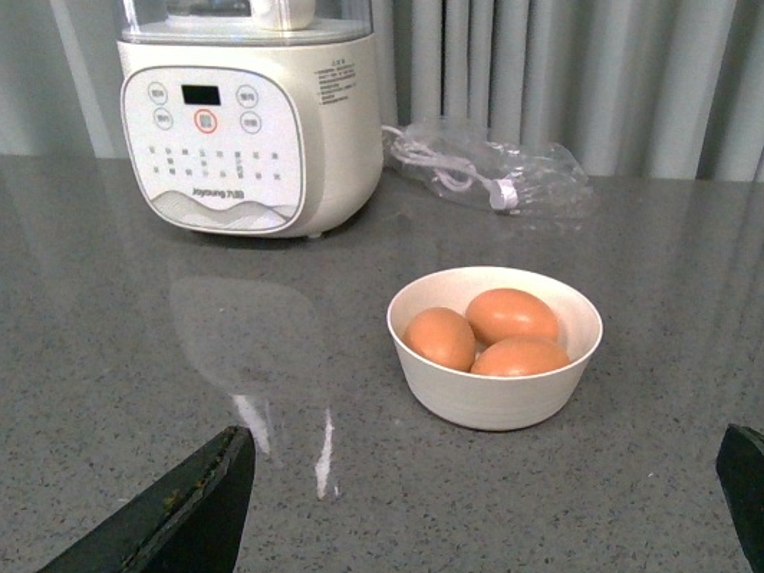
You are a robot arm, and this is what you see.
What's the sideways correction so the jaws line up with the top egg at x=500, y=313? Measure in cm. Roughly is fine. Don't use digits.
Three centimetres right
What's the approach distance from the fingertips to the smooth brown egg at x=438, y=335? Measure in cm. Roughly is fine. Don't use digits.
Nineteen centimetres
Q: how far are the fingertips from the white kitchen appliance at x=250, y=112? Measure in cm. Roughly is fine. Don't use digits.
Forty centimetres
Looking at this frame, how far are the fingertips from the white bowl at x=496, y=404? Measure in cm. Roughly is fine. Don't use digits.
Nineteen centimetres
